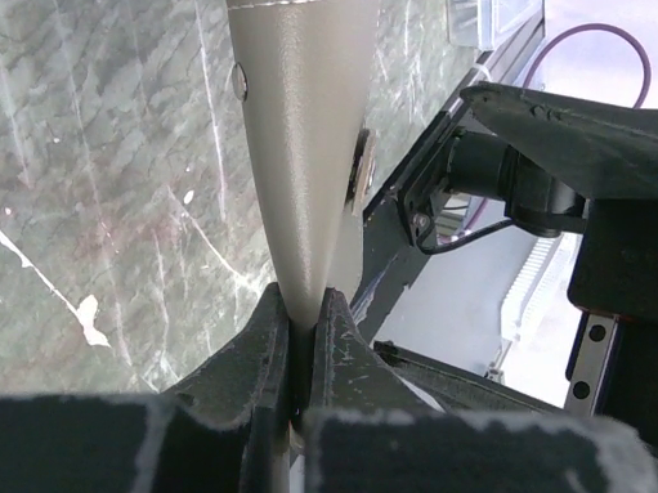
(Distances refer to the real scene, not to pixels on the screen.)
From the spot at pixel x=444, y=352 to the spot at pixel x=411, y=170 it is 301 mm.
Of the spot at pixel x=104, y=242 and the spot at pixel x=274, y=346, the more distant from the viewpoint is the spot at pixel x=104, y=242.
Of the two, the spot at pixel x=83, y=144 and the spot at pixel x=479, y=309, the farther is the spot at pixel x=479, y=309.
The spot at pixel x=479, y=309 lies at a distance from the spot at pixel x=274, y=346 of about 732 mm.
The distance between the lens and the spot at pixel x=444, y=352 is 719 mm.
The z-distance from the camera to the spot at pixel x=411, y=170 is 513 mm.
